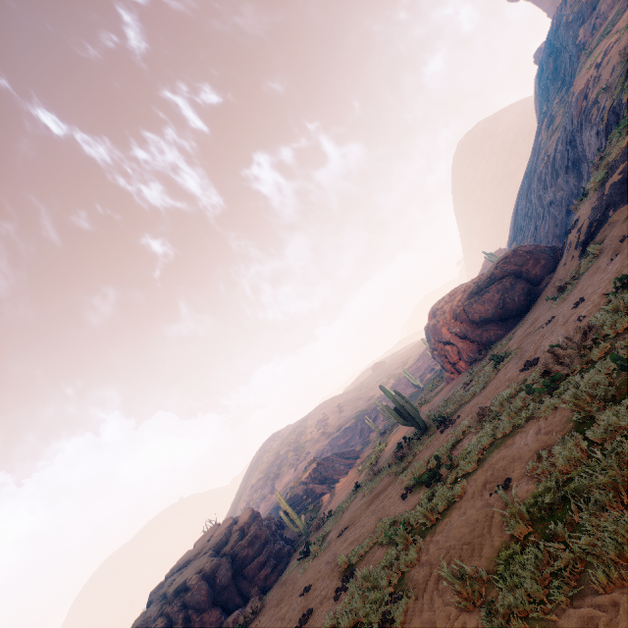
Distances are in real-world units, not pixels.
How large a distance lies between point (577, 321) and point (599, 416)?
6057 mm

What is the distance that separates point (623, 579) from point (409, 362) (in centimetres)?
7746

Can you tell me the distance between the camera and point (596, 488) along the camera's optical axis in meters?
3.41

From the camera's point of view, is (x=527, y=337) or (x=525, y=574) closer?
(x=525, y=574)

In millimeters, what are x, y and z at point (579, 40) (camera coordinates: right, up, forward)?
(31303, 32229, 37031)

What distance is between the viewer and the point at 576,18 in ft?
131

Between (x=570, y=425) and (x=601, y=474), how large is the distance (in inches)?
71.5

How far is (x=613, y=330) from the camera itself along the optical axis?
6.50 metres

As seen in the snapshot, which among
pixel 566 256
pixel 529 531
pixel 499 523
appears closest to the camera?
pixel 529 531

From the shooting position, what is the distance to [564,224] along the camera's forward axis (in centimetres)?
3409

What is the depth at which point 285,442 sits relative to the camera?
77812mm

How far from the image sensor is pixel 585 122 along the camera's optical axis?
2438cm

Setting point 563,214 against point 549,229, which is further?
point 549,229

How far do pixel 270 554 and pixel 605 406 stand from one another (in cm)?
2044

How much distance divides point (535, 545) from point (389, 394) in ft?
39.7

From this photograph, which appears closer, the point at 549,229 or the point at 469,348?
the point at 469,348

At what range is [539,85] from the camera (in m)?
58.1

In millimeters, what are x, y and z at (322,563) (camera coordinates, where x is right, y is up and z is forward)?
(299, -8941, 11242)

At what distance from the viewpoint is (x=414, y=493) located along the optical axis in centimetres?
911

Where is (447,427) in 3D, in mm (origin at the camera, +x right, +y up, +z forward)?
(5042, -4266, 11820)

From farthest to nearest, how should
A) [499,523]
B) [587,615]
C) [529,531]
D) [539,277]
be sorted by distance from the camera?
[539,277], [499,523], [529,531], [587,615]

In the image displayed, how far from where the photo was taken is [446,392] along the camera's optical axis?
2083 centimetres

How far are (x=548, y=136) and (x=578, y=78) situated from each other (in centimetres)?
1375
